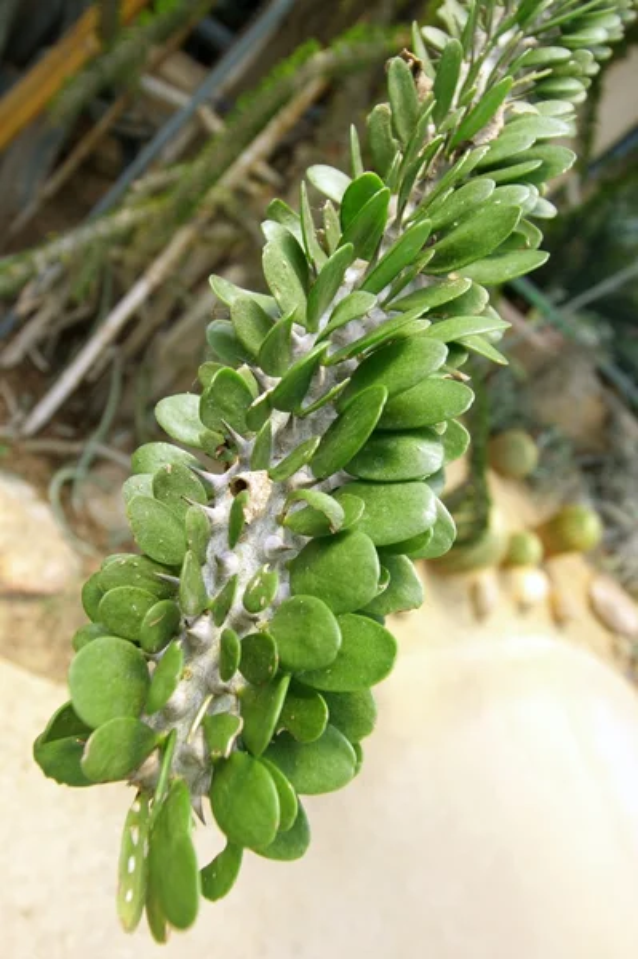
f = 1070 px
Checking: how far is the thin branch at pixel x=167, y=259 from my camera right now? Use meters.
0.511 m

